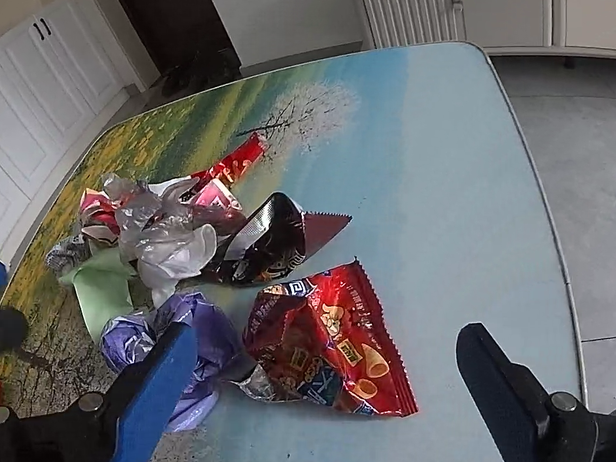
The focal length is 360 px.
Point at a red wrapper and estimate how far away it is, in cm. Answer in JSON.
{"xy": [318, 336], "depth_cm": 13.3}
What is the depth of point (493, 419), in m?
0.076
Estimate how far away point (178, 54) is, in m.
2.070
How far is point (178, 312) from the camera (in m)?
0.162
